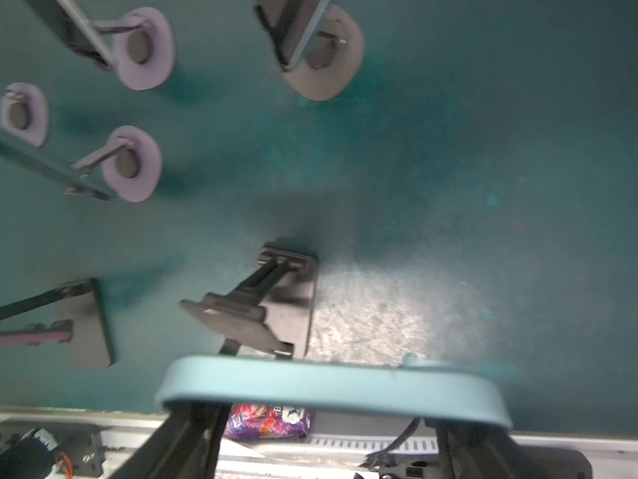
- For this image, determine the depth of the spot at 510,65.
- 234 millimeters
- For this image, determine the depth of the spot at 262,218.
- 309 millimeters
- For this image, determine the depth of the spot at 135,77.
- 328 millimeters
